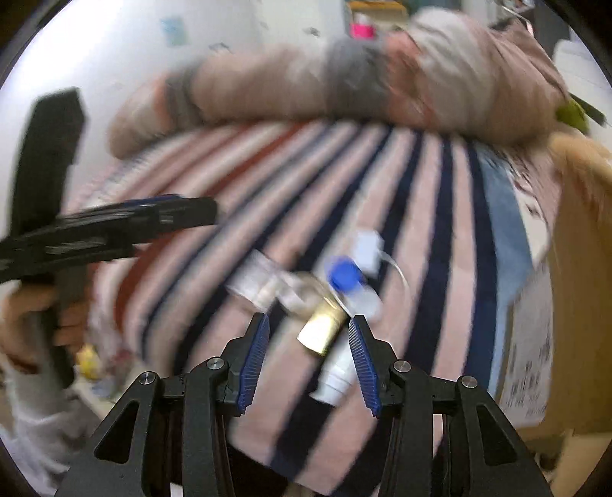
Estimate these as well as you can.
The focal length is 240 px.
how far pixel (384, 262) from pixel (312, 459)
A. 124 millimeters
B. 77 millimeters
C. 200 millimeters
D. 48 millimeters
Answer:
C
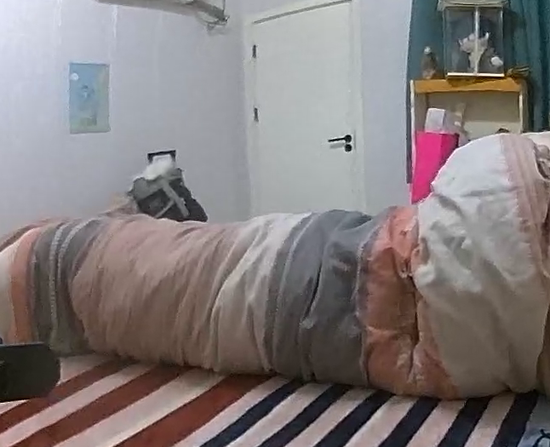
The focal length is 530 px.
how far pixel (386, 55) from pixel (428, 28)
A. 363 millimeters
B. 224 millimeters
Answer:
A
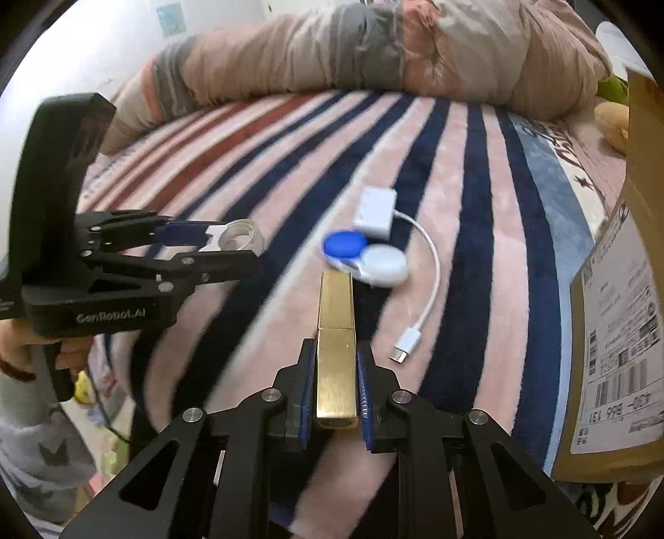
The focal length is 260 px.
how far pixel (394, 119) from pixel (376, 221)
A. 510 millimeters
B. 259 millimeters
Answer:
B
